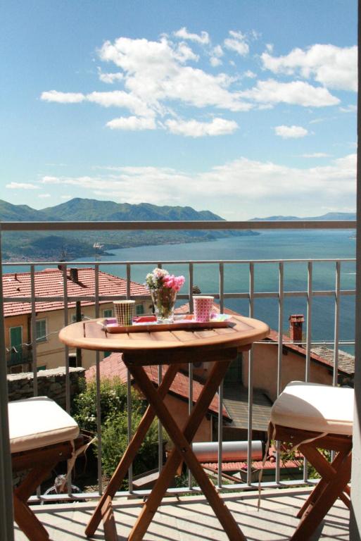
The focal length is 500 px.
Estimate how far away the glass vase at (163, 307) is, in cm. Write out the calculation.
Edge pixels: (163, 287), (163, 322)
True span ≈ 14.1 cm
Apparent span = 322 - 287 = 35 px
Distance = focal length · true span / apparent span = 500 · 14.1 / 35 = 201.4 cm
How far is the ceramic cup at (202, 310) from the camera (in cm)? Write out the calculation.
Edge pixels: (202, 295), (202, 322)
True span ≈ 11.1 cm
Apparent span = 322 - 295 = 27 px
Distance = focal length · true span / apparent span = 500 · 11.1 / 27 = 205.6 cm
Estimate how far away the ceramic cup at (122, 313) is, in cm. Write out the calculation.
Edge pixels: (124, 300), (124, 326)
True span ≈ 10.5 cm
Apparent span = 326 - 300 = 26 px
Distance = focal length · true span / apparent span = 500 · 10.5 / 26 = 201.9 cm
